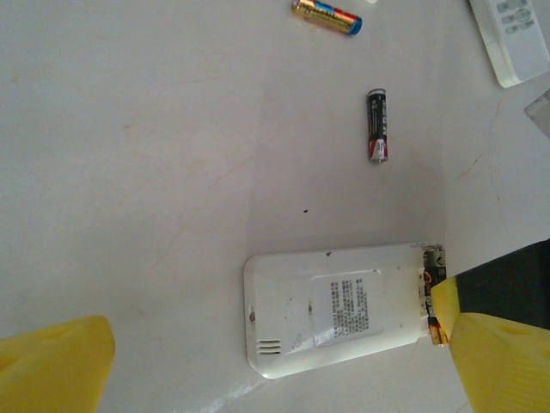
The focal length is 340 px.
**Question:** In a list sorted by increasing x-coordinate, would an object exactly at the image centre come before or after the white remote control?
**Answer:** before

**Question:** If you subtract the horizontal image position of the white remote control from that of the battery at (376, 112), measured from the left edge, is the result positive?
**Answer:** no

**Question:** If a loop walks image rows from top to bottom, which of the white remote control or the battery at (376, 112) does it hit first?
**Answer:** the white remote control

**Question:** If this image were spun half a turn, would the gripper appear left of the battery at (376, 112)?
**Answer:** no

